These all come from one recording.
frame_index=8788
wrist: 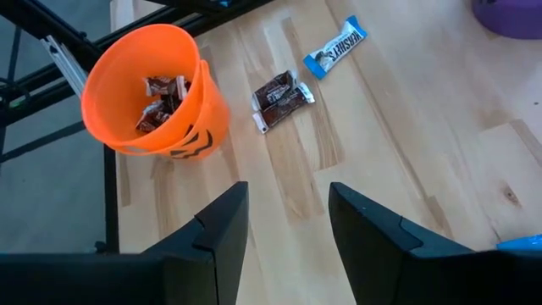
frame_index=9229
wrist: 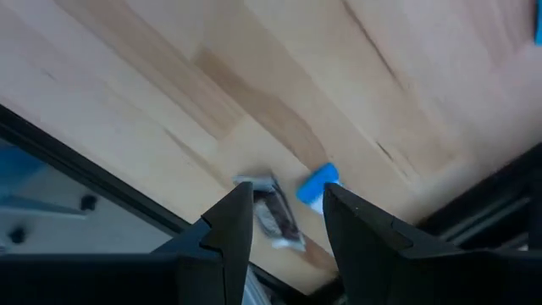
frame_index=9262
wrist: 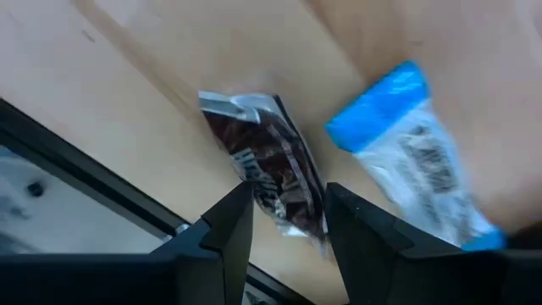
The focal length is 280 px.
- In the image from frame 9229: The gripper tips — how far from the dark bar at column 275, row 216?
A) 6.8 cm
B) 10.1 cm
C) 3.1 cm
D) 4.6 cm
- B
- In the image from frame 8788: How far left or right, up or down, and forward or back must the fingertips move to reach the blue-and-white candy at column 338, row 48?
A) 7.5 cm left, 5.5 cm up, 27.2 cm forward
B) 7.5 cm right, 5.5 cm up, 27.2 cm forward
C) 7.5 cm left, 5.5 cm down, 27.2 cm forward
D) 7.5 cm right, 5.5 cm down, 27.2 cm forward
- B
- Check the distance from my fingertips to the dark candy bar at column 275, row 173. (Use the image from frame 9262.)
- 1.6 cm
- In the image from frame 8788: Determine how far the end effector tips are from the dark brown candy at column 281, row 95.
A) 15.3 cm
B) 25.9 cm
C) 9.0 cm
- B
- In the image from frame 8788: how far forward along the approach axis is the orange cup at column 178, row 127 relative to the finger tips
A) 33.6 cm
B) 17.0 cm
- B
